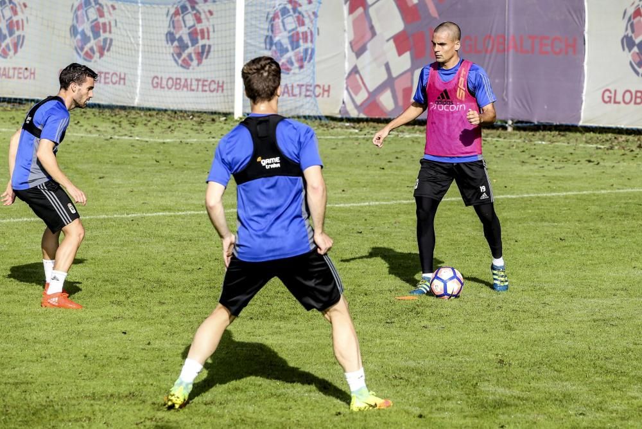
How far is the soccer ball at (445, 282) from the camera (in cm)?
1779.7
